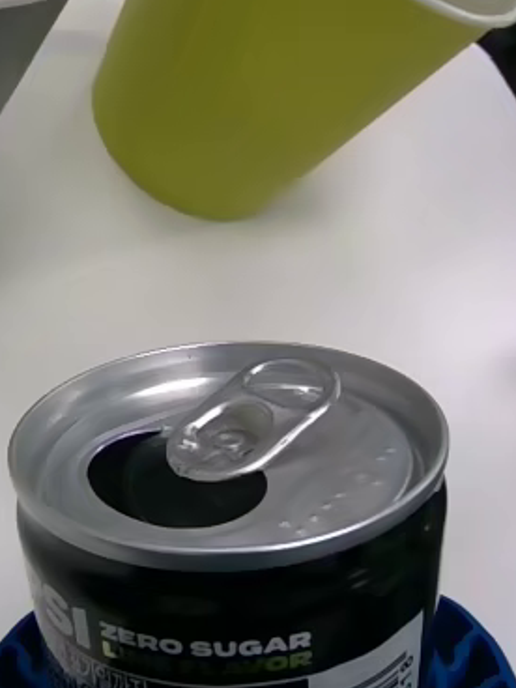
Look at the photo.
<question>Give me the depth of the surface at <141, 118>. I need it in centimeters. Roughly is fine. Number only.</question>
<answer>47</answer>
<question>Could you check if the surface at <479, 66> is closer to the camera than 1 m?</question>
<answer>Yes.</answer>
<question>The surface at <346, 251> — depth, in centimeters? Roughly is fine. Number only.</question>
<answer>60</answer>
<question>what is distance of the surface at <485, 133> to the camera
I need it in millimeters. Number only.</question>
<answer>807</answer>
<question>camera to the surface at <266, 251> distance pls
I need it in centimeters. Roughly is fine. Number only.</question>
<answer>55</answer>
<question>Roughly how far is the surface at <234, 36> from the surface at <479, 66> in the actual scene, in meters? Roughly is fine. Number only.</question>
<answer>0.58</answer>
